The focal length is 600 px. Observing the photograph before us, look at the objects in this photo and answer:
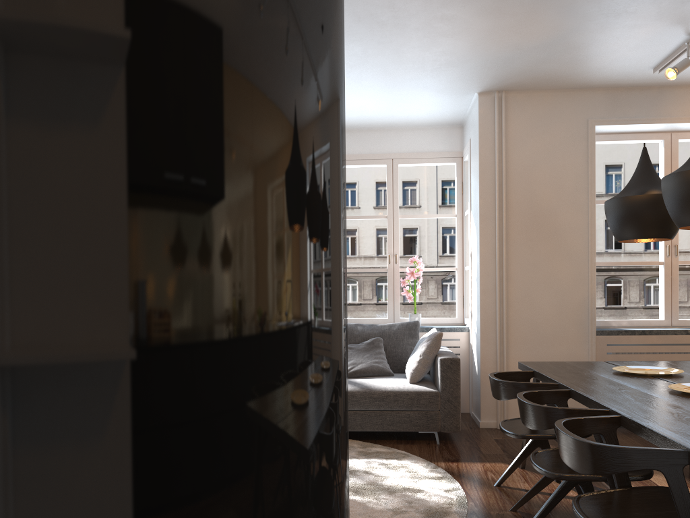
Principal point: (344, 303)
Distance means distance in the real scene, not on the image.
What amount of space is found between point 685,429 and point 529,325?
3.05 metres

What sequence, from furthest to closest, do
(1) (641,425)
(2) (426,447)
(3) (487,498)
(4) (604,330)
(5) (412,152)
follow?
(5) (412,152), (4) (604,330), (2) (426,447), (3) (487,498), (1) (641,425)

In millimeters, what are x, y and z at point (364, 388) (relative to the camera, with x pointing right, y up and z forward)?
(146, -644, 4522)

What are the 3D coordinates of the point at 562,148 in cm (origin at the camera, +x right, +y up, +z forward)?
(179, 128, 491)

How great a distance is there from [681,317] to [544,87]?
48396mm

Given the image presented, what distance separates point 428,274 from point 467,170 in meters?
44.1

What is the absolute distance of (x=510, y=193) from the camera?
16.2ft

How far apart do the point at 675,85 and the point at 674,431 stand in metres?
3.95

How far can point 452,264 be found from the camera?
5800 cm

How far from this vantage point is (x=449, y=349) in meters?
5.62

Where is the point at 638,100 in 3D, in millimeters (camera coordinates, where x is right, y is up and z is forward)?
(2396, 1662, 4865)

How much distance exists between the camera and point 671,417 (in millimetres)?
2143

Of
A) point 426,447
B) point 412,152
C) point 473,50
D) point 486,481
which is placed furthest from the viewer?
point 412,152

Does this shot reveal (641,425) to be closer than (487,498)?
Yes

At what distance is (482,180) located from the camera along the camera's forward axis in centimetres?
496

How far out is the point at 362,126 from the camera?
5898 mm

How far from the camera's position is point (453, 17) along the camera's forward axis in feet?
11.8

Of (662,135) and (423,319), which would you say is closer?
(662,135)

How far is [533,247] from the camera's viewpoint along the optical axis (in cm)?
494

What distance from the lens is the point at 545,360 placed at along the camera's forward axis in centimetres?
495

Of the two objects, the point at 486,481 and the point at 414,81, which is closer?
the point at 486,481

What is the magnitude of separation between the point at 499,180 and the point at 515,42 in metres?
1.24

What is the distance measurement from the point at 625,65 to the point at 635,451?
3.61m
